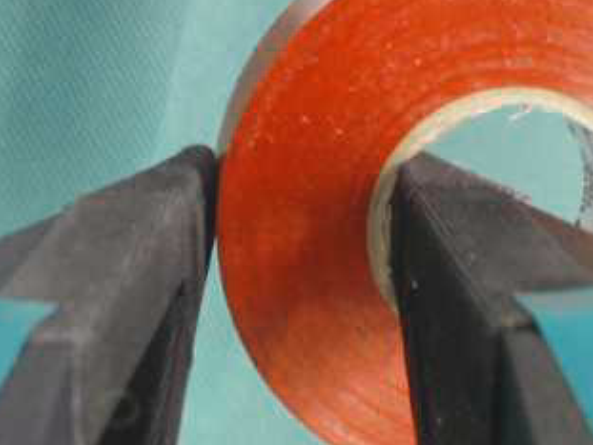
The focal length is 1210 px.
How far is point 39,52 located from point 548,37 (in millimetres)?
126

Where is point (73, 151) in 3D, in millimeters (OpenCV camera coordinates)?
(-44, -14, 241)

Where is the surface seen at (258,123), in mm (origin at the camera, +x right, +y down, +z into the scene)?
(-4, -12, 141)

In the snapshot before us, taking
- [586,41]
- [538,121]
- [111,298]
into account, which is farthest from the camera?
[538,121]

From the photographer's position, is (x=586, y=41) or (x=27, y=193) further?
(x=27, y=193)

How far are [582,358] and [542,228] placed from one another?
0.03m

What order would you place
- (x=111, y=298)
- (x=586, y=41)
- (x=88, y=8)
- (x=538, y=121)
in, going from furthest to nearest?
(x=538, y=121) → (x=88, y=8) → (x=586, y=41) → (x=111, y=298)

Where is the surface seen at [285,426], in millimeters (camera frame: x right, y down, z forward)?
(-2, 43, 262)

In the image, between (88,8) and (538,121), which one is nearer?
(88,8)

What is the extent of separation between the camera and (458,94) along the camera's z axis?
141 mm

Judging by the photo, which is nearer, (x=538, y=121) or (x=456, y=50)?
(x=456, y=50)

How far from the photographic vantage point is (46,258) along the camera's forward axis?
10.5 centimetres

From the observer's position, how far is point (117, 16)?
240 millimetres

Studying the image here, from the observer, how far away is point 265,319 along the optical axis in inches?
5.82

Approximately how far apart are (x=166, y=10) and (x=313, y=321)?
113 mm

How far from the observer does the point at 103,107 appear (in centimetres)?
24.2

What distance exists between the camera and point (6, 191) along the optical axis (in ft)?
0.78

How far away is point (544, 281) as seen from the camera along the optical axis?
97mm

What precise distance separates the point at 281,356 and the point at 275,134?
2.7cm

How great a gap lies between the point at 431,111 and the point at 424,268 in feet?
0.09

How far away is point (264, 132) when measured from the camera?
0.464 feet

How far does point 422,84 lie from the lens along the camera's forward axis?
0.14 m
